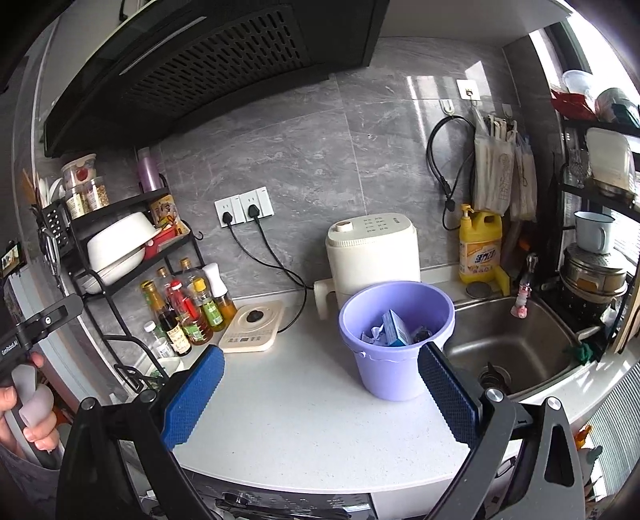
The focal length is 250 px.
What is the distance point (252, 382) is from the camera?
1.717 feet

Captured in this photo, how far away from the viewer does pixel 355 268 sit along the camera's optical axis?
49.5 centimetres

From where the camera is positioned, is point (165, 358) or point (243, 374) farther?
point (165, 358)

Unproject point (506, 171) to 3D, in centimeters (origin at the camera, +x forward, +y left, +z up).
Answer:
(47.9, -50.4, 27.7)

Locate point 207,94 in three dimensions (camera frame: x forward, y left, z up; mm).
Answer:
(452, 287, 457)

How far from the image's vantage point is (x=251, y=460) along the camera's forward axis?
33.5cm

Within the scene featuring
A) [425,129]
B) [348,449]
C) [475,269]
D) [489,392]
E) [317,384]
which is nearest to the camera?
[489,392]

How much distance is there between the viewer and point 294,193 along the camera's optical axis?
2.176 ft

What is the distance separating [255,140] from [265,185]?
0.449 feet

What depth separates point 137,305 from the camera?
0.616m

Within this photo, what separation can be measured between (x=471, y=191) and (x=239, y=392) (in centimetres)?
81.9

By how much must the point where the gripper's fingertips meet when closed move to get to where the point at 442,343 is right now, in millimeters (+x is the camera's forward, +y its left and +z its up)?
(188, -178, -65)

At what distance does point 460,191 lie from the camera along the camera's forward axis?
0.606 meters

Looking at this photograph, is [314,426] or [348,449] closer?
[348,449]

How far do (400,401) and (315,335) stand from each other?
0.305m

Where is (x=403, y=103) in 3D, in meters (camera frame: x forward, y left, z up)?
(0.521, -0.225, 0.463)

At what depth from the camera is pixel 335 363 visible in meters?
0.530

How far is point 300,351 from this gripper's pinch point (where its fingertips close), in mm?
495

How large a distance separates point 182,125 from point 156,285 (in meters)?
0.523

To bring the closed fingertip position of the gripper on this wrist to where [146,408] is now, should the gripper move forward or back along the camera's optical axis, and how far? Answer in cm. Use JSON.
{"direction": "back", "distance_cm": 7.3}

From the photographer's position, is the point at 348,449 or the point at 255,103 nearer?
the point at 348,449

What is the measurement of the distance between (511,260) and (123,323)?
3.532 ft

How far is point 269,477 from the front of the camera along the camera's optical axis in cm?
30.1

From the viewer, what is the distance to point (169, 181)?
66.3 centimetres

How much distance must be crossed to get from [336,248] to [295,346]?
0.284m

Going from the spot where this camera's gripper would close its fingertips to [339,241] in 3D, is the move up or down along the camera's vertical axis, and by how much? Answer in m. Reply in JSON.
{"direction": "up", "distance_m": 0.100}

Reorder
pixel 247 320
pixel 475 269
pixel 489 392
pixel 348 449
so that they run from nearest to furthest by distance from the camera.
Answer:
1. pixel 489 392
2. pixel 348 449
3. pixel 475 269
4. pixel 247 320
